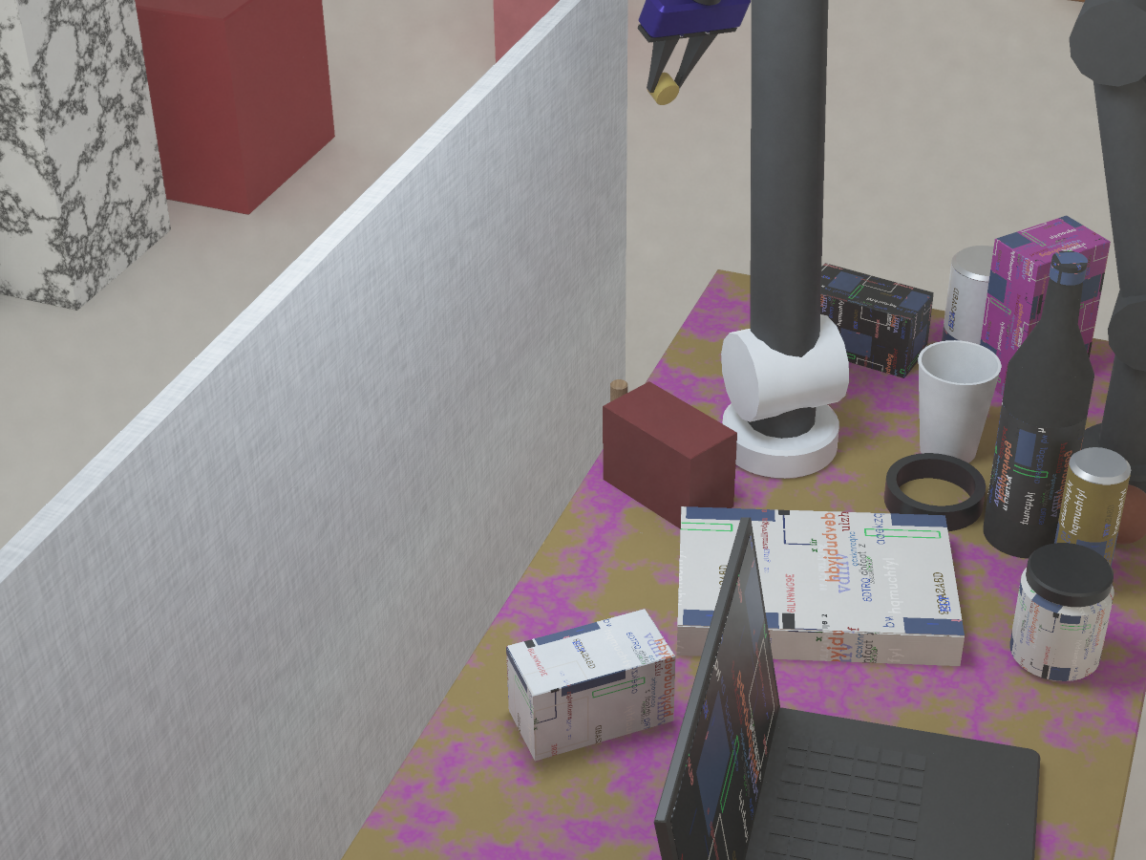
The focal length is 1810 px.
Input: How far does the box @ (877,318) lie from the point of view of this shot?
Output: 1.93 m
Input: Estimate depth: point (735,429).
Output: 1.82 m
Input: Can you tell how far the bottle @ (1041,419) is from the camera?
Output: 1.61 m
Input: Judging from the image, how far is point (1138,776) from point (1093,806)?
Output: 1.00 m
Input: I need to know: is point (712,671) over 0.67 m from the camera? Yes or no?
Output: Yes
